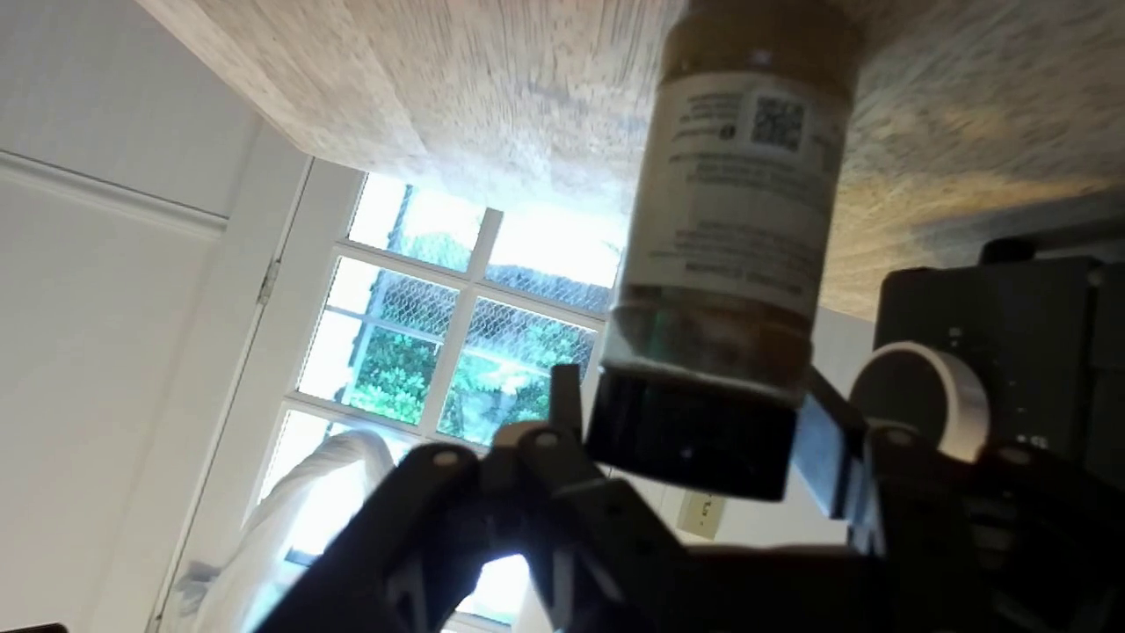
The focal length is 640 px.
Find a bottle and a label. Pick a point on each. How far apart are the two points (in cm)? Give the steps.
Bottle: pixel (708, 331), depth ≈ 12.6 cm
Label: pixel (740, 168), depth ≈ 12.9 cm
Offset across the image ≈ 3.3 cm
Depth offset = 12.9 - 12.6 = 0.3 cm
Straight-line distance = √(offset across the image² + depth offset²) = √(3.3² + 0.3²) = 3.3 cm
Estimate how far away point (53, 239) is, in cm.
169.4
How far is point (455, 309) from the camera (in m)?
1.945
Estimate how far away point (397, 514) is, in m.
0.100
